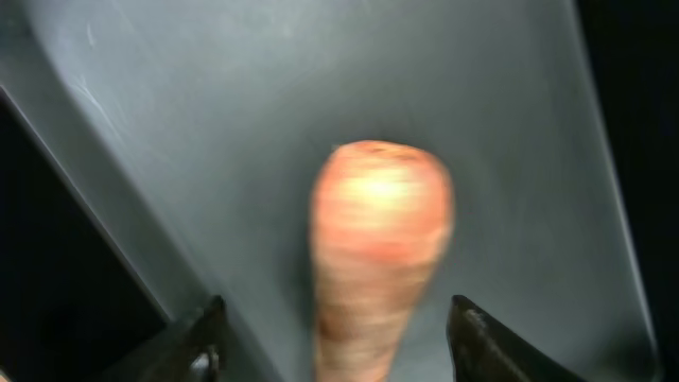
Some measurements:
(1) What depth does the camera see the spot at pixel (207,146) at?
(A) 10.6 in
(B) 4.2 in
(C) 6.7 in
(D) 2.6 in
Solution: B
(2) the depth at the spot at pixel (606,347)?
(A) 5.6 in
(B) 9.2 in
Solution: A
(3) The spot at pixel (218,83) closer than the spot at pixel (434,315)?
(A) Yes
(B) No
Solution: A
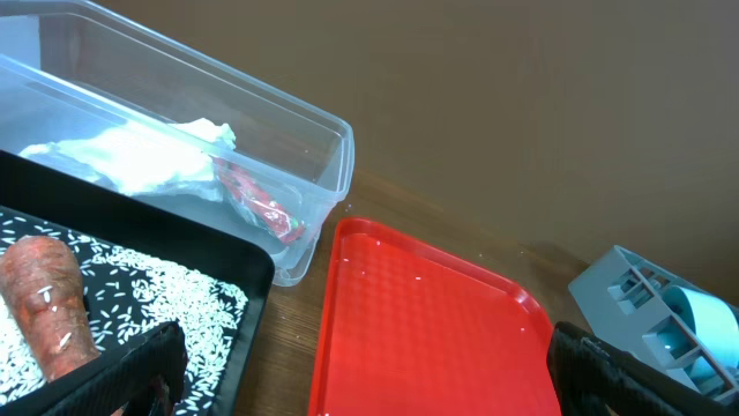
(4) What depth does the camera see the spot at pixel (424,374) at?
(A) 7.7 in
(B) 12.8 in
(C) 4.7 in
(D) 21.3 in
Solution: B
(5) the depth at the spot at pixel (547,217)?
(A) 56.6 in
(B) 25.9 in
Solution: B
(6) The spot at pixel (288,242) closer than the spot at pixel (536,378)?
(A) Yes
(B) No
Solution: A
